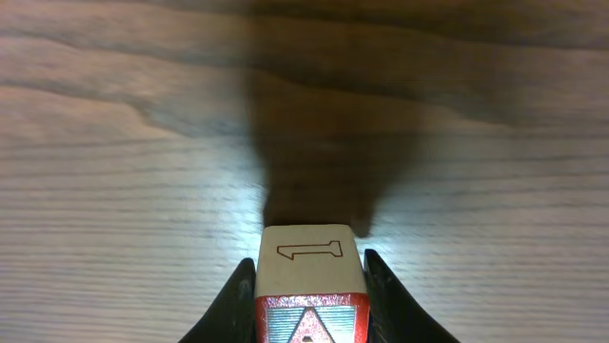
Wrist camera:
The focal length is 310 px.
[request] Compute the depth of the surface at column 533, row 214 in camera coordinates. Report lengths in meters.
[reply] Approx. 0.095 m
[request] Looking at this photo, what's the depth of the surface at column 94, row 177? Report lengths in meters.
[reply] Approx. 0.106 m
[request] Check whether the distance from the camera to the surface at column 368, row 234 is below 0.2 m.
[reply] Yes
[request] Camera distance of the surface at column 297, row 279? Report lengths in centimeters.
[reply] Approx. 8.0 cm
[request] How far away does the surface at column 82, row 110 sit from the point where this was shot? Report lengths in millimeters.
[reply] Approx. 96 mm
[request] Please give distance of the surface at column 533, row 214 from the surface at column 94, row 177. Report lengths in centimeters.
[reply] Approx. 14.4 cm
